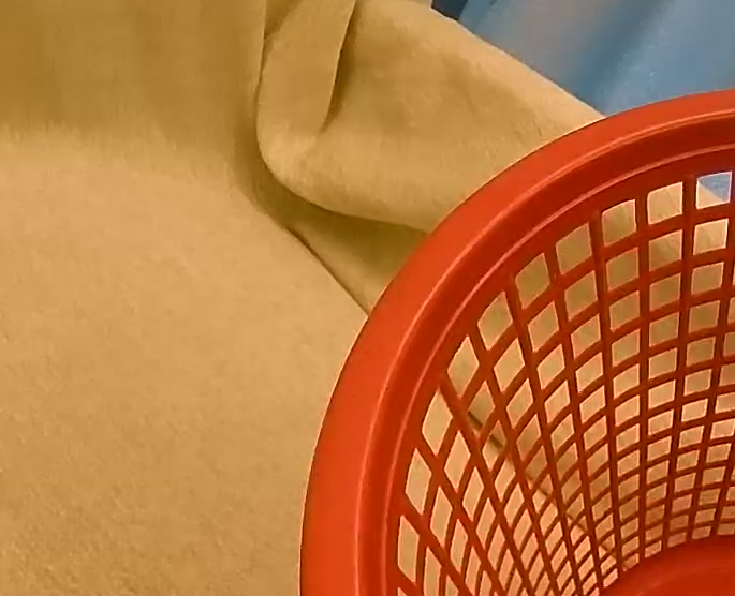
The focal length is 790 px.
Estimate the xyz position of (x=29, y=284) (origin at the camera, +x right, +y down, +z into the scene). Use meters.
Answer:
(-0.209, -0.019, 0.487)

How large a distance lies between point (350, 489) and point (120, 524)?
0.291 metres

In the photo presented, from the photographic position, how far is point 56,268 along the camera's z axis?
0.512 meters

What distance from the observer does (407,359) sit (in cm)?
12.4

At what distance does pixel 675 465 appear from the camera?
210 millimetres

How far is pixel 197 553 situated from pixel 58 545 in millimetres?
68

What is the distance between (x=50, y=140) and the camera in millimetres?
567

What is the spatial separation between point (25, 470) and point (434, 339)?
30.1 centimetres

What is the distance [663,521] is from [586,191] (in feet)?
0.366

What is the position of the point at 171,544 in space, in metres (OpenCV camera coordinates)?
(-0.094, 0.113, 0.367)

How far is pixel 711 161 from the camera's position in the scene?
0.533 feet

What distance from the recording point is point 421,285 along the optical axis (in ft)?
0.439

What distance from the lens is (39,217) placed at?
532 mm

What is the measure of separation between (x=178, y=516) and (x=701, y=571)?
0.849 ft

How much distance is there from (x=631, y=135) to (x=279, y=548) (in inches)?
11.93

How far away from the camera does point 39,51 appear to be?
529 millimetres

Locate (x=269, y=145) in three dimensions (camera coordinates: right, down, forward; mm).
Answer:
(-79, -129, 670)

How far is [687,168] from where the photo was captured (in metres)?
0.162
